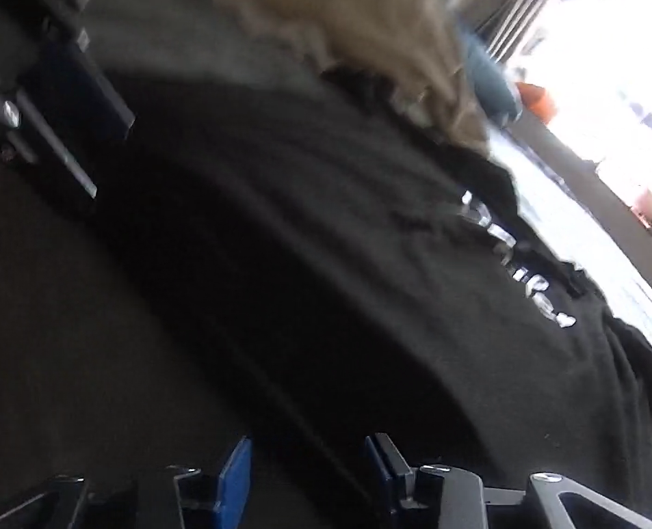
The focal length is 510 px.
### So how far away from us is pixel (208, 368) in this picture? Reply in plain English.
Looks like 17.8 cm.

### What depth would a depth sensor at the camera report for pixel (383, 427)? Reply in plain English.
About 18.5 cm.

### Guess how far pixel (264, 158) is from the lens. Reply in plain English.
Approximately 28.0 cm.

